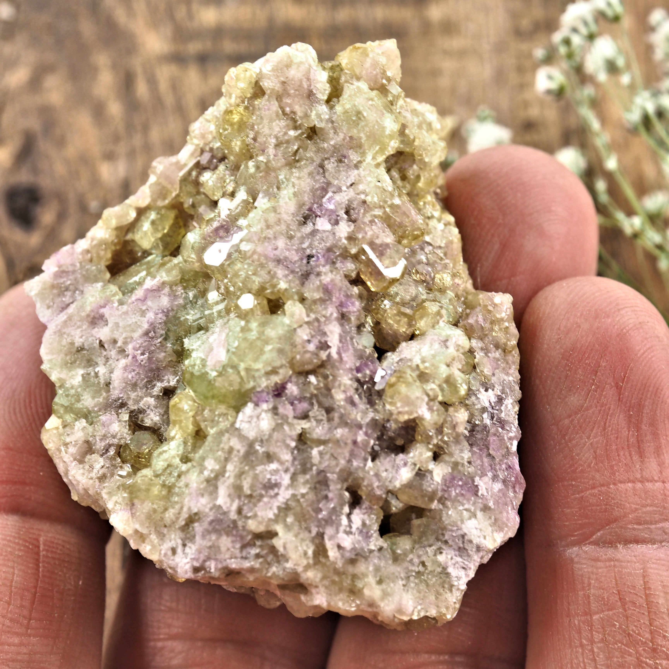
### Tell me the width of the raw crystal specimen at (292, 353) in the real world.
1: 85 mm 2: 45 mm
2: 45 mm

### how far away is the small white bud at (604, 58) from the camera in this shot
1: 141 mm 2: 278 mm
1: 141 mm

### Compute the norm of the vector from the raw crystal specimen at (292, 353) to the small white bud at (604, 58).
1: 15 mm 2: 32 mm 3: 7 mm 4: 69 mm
4: 69 mm

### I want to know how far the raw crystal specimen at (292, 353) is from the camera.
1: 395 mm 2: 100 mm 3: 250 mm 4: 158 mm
2: 100 mm

